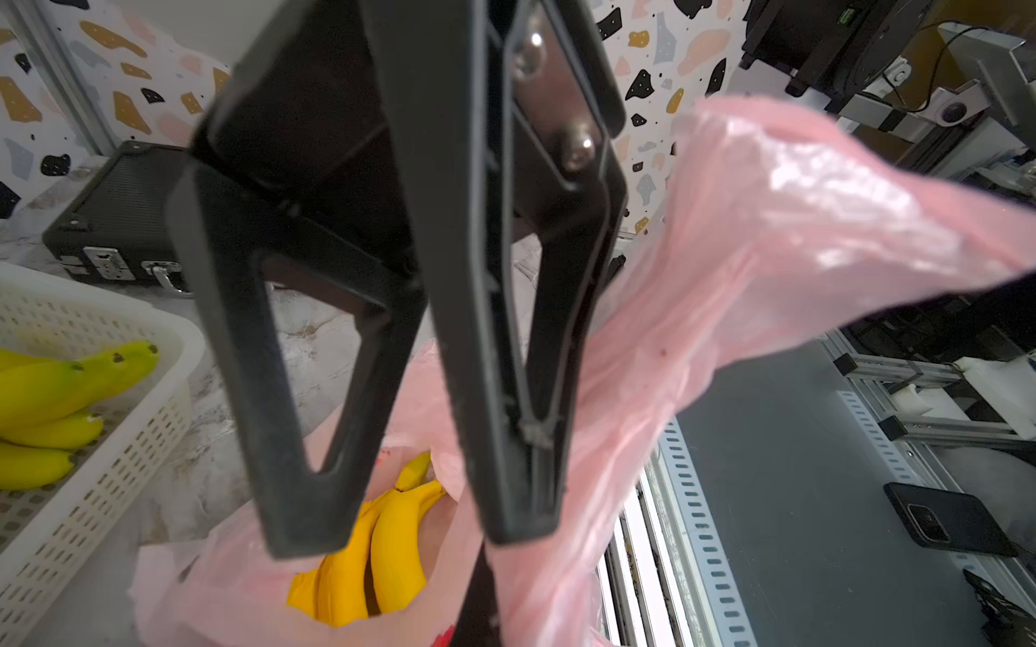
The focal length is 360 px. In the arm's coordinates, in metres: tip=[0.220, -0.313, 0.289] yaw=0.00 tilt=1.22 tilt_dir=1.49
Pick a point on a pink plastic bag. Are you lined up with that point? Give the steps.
Pink plastic bag: at (854, 236)
Going straight down, the gripper lands at: (442, 643)
Gap right in the image ≈ 0.027 m
Gap up in the image ≈ 0.014 m
Image right, in the arm's axes = (cos(yaw), sin(yaw)) = (cos(0.00), sin(0.00)) = (1.000, 0.000)
Image up, in the arm's axes = (-sin(yaw), cos(yaw)) = (0.000, 1.000)
Move = gap right * image right + gap up * image up = 0.027 * (1.000, 0.000) + 0.014 * (0.000, 1.000) = (0.027, 0.014) m
Target = tip + move = (0.220, -0.313) + (0.027, 0.014) = (0.247, -0.299) m
Distance to move = sqrt(0.027^2 + 0.014^2) = 0.030 m
Lined up (within 0.02 m)? 0.030 >= 0.02, so no
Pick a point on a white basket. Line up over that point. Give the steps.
White basket: at (106, 315)
Going straight down, the gripper lands at: (442, 643)
Gap right in the image ≈ -0.304 m
Gap up in the image ≈ 0.185 m
Image right, in the arm's axes = (cos(yaw), sin(yaw)) = (cos(0.00), sin(0.00)) = (1.000, 0.000)
Image up, in the arm's axes = (-sin(yaw), cos(yaw)) = (0.000, 1.000)
Move = gap right * image right + gap up * image up = -0.304 * (1.000, 0.000) + 0.185 * (0.000, 1.000) = (-0.304, 0.185) m
Target = tip + move = (0.220, -0.313) + (-0.304, 0.185) = (-0.084, -0.128) m
Distance to move = sqrt((-0.304)^2 + 0.185^2) = 0.356 m
Lined up to begin with (within 0.02 m)? 0.356 >= 0.02, so no
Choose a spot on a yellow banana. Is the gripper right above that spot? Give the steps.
Yellow banana: at (84, 429)
Going straight down, the gripper lands at: (442, 643)
Gap right in the image ≈ -0.298 m
Gap up in the image ≈ 0.114 m
Image right, in the arm's axes = (cos(yaw), sin(yaw)) = (cos(0.00), sin(0.00)) = (1.000, 0.000)
Image up, in the arm's axes = (-sin(yaw), cos(yaw)) = (0.000, 1.000)
Move = gap right * image right + gap up * image up = -0.298 * (1.000, 0.000) + 0.114 * (0.000, 1.000) = (-0.298, 0.114) m
Target = tip + move = (0.220, -0.313) + (-0.298, 0.114) = (-0.078, -0.199) m
Distance to move = sqrt((-0.298)^2 + 0.114^2) = 0.319 m
Lined up (within 0.02 m)? 0.319 >= 0.02, so no
